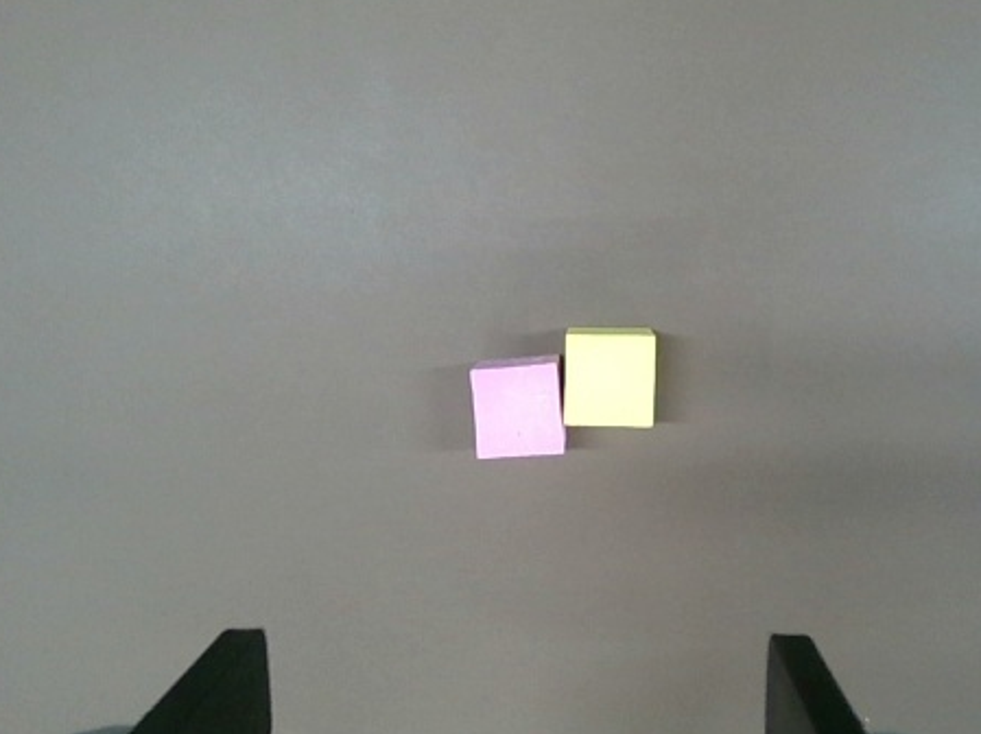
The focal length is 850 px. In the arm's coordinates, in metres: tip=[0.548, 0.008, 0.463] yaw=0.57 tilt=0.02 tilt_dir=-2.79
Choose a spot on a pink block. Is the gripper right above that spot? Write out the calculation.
Pink block: at (516, 407)
Spot straight below the gripper: (566, 404)
Offset right in the picture ≈ -0.034 m
Offset up in the picture ≈ -0.001 m
Picture right, in the arm's axes = (cos(yaw), sin(yaw)) = (cos(0.57), sin(0.57)) = (0.842, 0.540)
Picture up, in the arm's axes = (-sin(yaw), cos(yaw)) = (-0.540, 0.842)
Move = offset right × picture right + offset up × picture up = -0.034 × (0.842, 0.540) + (-0.001) × (-0.540, 0.842) = (-0.028, -0.019) m
Target = tip + move = (0.548, 0.008) + (-0.028, -0.019) = (0.520, -0.011) m
Distance to move = √((-0.028)² + (-0.019)²) = 0.034 m
Lined up (within 0.02 m)? 0.034 ≥ 0.02, so no
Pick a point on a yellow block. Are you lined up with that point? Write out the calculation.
Yellow block: at (610, 363)
Spot straight below the gripper: (566, 404)
Offset right in the picture ≈ 0.029 m
Offset up in the picture ≈ 0.027 m
Picture right, in the arm's axes = (cos(yaw), sin(yaw)) = (cos(0.57), sin(0.57)) = (0.842, 0.540)
Picture up, in the arm's axes = (-sin(yaw), cos(yaw)) = (-0.540, 0.842)
Move = offset right × picture right + offset up × picture up = 0.029 × (0.842, 0.540) + 0.027 × (-0.540, 0.842) = (0.010, 0.038) m
Target = tip + move = (0.548, 0.008) + (0.010, 0.038) = (0.558, 0.046) m
Distance to move = √(0.010² + 0.038²) = 0.039 m
Lined up (within 0.02 m)? 0.039 ≥ 0.02, so no
